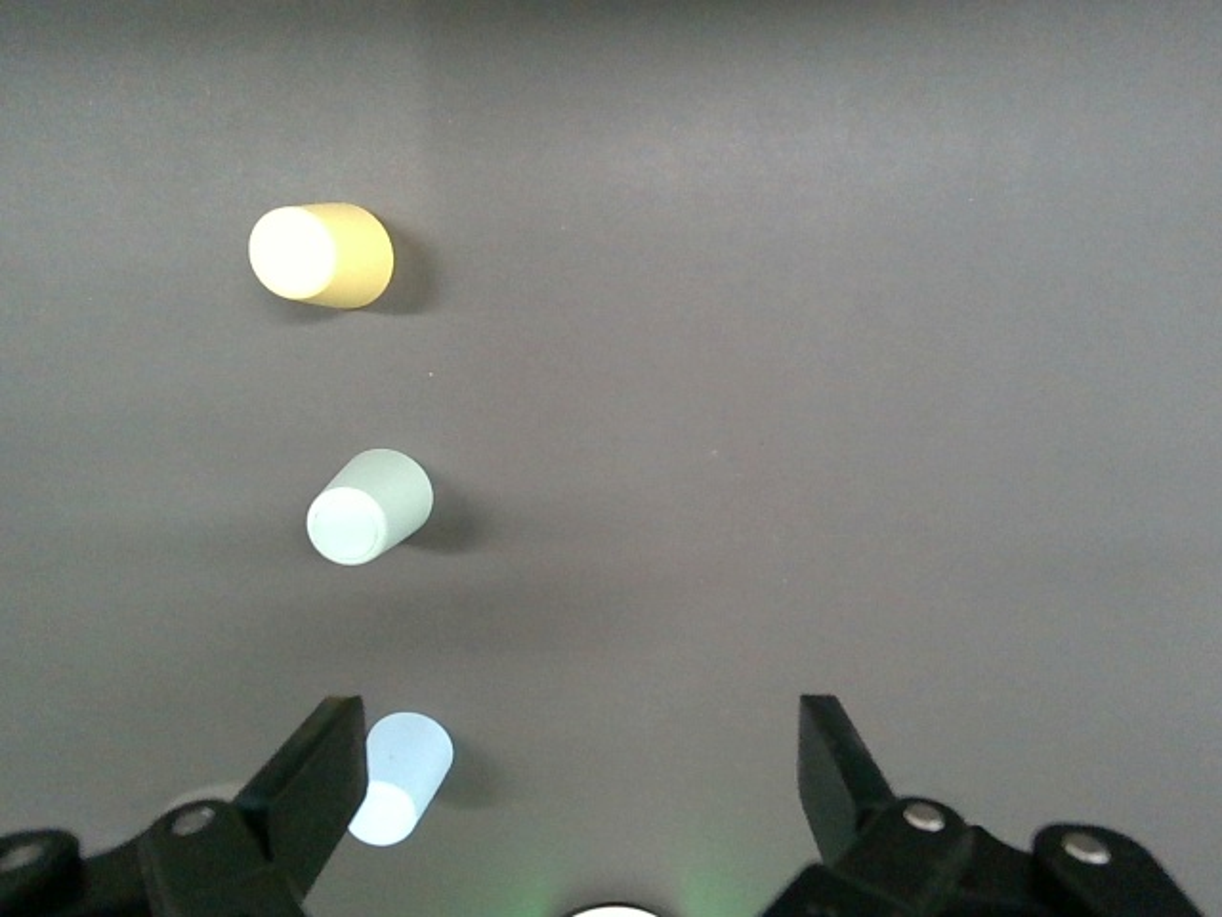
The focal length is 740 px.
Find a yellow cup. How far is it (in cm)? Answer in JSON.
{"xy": [316, 253], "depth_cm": 46.4}
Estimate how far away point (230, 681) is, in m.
0.628
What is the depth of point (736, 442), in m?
0.575
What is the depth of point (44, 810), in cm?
66.0
